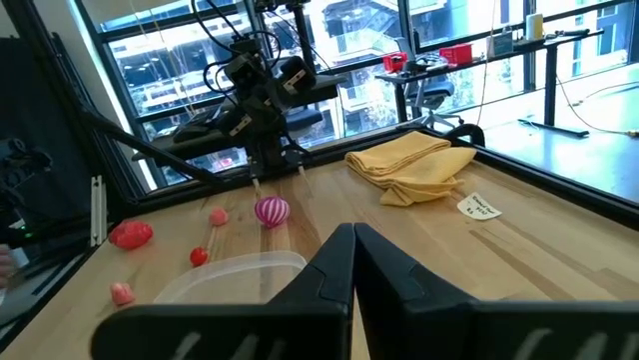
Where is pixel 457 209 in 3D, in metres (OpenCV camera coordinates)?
(0.188, 0.037, 0.454)

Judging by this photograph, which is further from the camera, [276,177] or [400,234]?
[276,177]

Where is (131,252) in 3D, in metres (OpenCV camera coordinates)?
(-0.330, 0.119, 0.550)

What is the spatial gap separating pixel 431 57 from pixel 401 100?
1.632 feet

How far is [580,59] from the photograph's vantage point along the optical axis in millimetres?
3888

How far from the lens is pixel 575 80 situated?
392.8 centimetres

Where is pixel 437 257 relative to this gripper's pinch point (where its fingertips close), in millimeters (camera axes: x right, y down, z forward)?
(120, 67, 263)

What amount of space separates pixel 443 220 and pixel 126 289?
42.7 centimetres

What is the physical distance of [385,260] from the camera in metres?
0.08

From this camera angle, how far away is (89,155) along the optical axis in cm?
65.1

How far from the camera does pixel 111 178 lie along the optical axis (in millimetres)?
673

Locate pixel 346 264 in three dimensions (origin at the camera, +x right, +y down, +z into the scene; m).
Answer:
(0.005, 0.019, 0.075)

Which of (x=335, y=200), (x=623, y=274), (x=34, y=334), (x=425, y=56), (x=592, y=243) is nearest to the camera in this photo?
(x=623, y=274)

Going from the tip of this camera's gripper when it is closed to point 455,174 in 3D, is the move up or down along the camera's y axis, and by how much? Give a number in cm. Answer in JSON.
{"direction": "up", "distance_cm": 3.3}

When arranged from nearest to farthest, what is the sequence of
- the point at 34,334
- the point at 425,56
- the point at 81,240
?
1. the point at 34,334
2. the point at 81,240
3. the point at 425,56

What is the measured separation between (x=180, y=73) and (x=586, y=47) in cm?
465.7

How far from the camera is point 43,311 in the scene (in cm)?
43.8

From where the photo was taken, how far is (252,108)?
1.834ft

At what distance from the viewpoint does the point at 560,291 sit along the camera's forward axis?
291 mm

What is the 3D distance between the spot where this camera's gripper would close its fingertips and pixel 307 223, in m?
0.41

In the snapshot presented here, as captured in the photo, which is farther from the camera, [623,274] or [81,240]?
[81,240]

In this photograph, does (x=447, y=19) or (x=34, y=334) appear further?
(x=447, y=19)

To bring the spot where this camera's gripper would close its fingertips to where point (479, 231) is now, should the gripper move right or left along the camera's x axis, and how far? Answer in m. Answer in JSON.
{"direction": "right", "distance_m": 0.181}

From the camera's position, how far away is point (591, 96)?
3918 mm

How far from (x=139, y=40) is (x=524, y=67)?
14.151 ft

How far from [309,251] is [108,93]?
3.12 metres

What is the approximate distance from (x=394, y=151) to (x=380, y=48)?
322.7 centimetres
